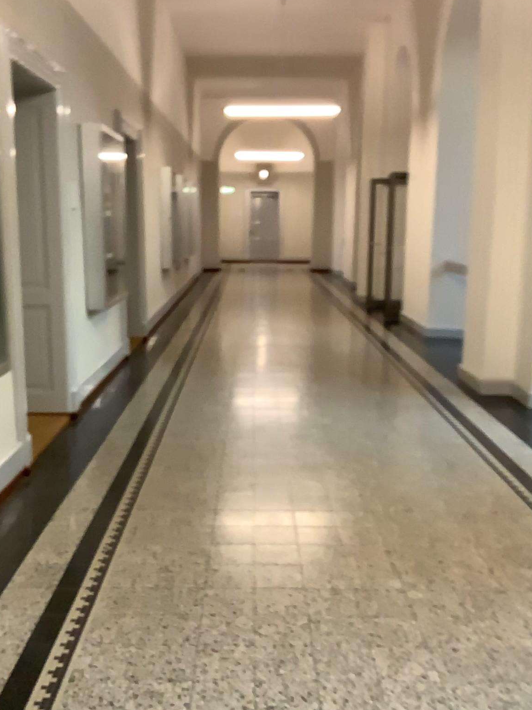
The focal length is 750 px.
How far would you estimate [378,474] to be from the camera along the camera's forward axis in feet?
14.2

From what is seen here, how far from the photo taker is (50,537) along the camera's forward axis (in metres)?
3.42

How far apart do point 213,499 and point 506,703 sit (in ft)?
6.28

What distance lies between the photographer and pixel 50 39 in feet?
15.6

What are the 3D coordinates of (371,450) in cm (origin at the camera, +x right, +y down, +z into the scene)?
(67, 60, 475)

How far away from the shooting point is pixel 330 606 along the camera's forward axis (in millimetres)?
2890

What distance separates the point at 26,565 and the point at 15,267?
61.1 inches

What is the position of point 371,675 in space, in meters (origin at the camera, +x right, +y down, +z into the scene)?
(0.34, 1.04, 2.47)

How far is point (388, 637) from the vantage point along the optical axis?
2688 millimetres

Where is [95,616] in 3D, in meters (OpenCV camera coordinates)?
(-0.63, 0.97, 2.78)

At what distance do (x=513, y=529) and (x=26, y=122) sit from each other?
3.77m

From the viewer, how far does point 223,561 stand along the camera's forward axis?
3243mm

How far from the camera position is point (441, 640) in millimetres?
2677

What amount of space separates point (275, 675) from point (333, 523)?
125cm

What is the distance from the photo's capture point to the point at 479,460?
4603mm

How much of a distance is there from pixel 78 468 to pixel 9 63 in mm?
2337

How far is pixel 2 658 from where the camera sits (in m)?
2.51
